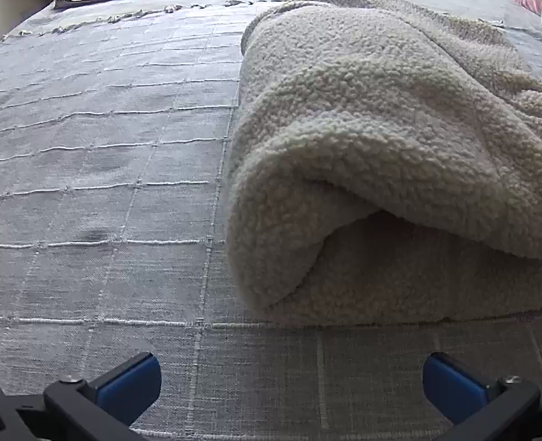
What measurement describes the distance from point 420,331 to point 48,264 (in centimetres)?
25.8

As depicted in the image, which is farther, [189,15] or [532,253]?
[189,15]

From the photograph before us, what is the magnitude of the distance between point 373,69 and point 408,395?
0.170 metres

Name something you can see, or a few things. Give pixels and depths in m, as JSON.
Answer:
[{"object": "grey bedspread", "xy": [70, 164], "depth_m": 0.358}, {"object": "folded cream fleece garment", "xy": [415, 153], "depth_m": 0.158}]

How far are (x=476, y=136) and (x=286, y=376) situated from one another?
15.8 centimetres

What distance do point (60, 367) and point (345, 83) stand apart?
0.723 ft

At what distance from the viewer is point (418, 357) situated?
21.0cm

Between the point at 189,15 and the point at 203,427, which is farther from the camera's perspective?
the point at 189,15

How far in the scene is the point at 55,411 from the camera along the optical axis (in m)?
0.078

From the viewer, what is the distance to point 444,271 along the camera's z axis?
8.21 inches

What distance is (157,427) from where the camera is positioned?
7.21 inches

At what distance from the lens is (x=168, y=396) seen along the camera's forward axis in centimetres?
19.6

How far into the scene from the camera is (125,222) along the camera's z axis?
29.5cm

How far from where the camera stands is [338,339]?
8.69 inches

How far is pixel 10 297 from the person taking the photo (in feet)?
0.800

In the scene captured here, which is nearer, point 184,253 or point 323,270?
point 323,270

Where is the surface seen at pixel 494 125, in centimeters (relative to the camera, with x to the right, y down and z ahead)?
(11.4, -5.1, 18.3)

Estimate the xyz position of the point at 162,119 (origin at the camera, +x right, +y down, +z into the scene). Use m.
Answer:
(-0.113, -0.107, 0.409)
